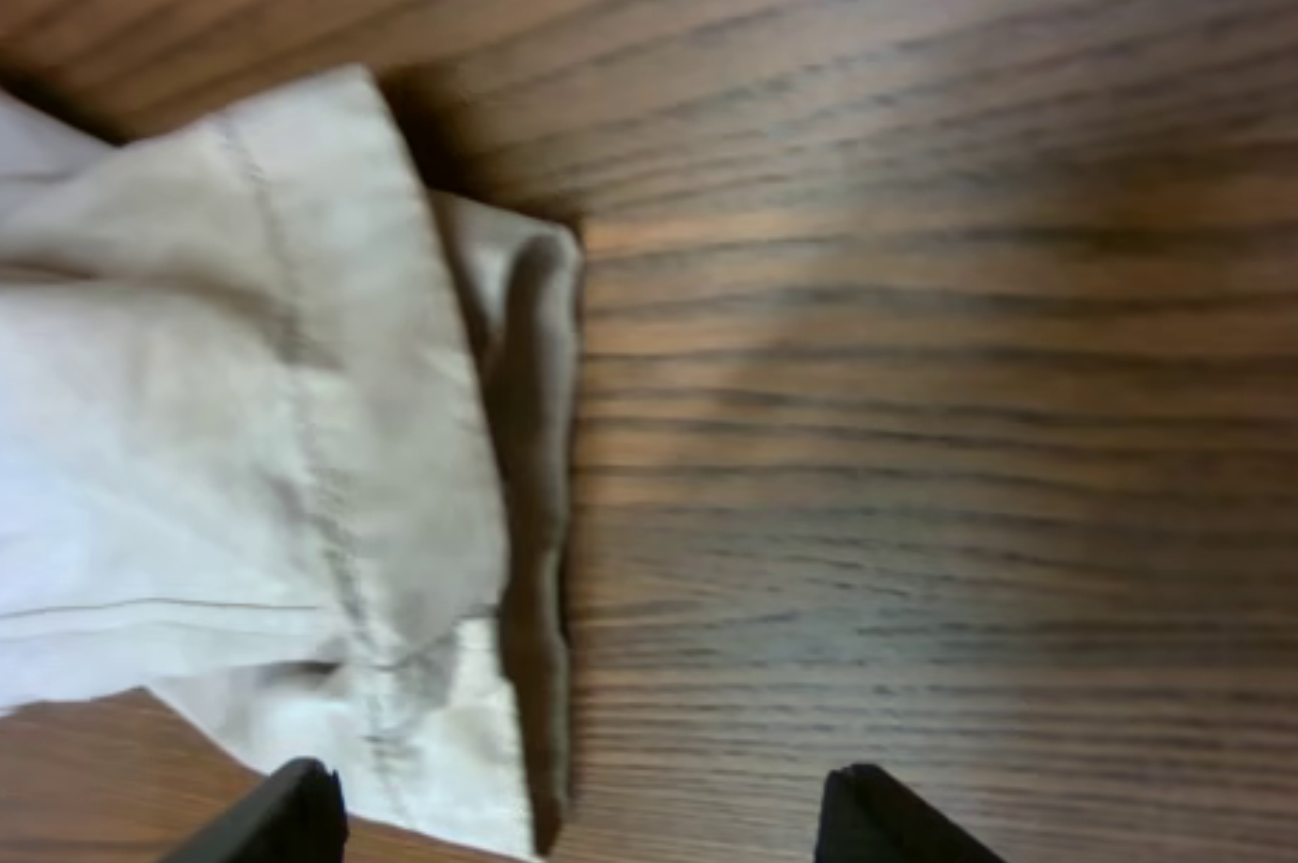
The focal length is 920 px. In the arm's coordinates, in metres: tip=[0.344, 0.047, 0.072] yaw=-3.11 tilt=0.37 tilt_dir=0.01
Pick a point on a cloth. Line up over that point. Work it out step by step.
Cloth: pixel (125, 399)
Spot straight below the gripper: (745, 495)
Gap right in the picture ≈ -0.102 m
Gap up in the picture ≈ 0.017 m
Picture right, in the arm's axes = (cos(yaw), sin(yaw)) = (cos(-3.11), sin(-3.11)) = (-1.000, -0.032)
Picture up, in the arm's axes = (-sin(yaw), cos(yaw)) = (0.032, -1.000)
Move = gap right × picture right + gap up × picture up = -0.102 × (-1.000, -0.032) + 0.017 × (0.032, -1.000) = (0.103, -0.014) m
New position = tip + move = (0.344, 0.047) + (0.103, -0.014) = (0.447, 0.033) m
Distance to move = √(0.103² + (-0.014)²) = 0.104 m
Already lined up (within 0.02 m)? 0.104 ≥ 0.02, so no
